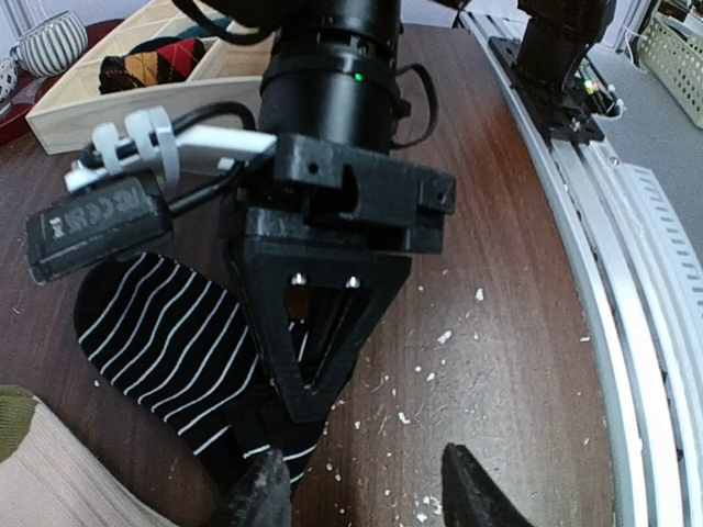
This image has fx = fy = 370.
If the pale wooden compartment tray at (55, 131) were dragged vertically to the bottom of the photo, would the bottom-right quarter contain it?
no
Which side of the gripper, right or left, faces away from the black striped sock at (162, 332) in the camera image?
right
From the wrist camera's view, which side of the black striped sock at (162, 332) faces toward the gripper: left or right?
right
